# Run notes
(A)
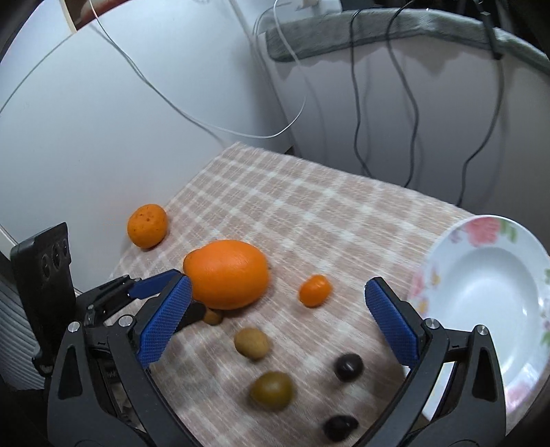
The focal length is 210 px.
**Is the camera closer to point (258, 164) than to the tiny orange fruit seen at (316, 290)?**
No.

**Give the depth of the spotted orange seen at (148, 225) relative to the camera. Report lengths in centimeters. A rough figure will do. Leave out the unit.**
27

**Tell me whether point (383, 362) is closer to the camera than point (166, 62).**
Yes.

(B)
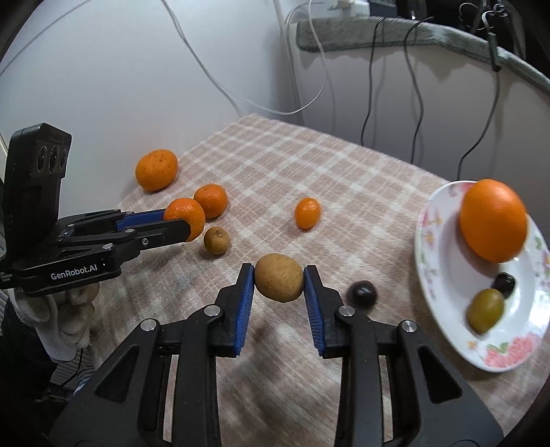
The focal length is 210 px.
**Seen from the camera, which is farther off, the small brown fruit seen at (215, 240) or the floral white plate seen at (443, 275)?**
small brown fruit

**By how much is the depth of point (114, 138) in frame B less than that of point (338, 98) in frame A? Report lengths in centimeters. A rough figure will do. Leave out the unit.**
10

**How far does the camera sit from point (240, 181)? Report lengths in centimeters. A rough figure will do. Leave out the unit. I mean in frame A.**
32

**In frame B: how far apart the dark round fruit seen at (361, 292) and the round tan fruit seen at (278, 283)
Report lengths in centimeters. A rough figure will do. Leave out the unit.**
6

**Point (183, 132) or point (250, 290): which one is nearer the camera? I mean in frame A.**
point (250, 290)

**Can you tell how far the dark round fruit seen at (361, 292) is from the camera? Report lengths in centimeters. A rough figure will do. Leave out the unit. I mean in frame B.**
13

